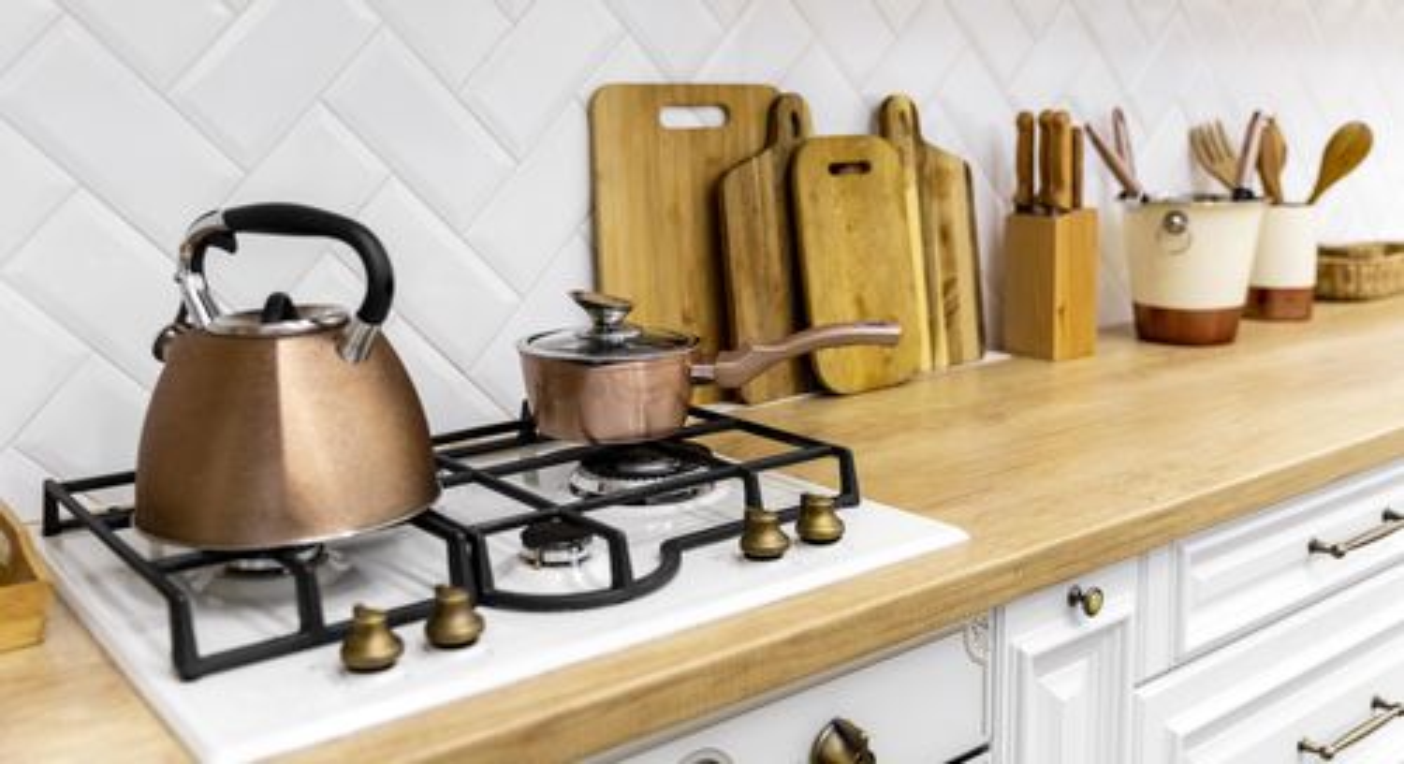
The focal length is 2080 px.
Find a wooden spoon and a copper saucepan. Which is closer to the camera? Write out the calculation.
Wooden spoon: pixel (1273, 161), depth ≈ 294.0 cm
Copper saucepan: pixel (647, 372), depth ≈ 185.3 cm
Comparison: 185.3 < 294.0
Closer: copper saucepan
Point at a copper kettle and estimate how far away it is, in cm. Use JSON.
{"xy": [279, 408], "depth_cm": 159.2}
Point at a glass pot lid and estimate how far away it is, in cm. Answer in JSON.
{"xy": [607, 335], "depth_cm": 190.1}
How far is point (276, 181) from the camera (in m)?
1.99
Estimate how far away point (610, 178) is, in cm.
219.3
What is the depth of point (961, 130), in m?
2.59
